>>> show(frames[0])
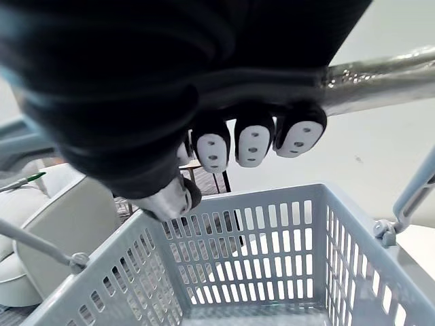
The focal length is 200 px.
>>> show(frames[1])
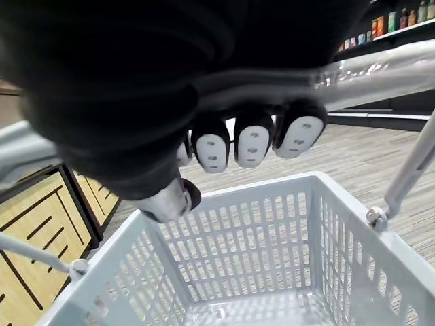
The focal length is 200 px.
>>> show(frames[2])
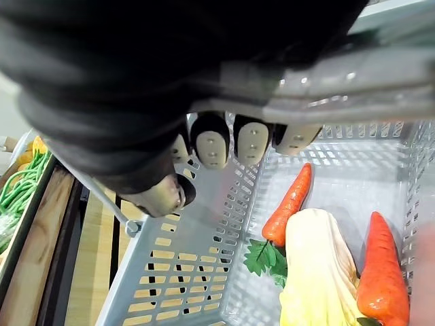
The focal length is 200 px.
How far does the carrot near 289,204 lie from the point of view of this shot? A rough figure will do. Approximately 0.27 meters
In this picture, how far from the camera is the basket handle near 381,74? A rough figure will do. Approximately 0.05 meters
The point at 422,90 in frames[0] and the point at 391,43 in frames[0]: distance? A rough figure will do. Approximately 0.47 meters
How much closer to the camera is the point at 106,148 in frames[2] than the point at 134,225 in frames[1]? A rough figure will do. 0.21 meters
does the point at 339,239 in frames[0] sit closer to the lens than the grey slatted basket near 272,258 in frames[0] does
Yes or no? Yes
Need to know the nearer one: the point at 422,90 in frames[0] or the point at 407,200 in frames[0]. The point at 422,90 in frames[0]
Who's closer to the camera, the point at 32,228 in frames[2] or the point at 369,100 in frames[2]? The point at 369,100 in frames[2]
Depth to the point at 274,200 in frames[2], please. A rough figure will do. Approximately 0.31 meters
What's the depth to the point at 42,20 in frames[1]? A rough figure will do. Approximately 0.03 meters
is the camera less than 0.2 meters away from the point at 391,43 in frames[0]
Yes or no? No
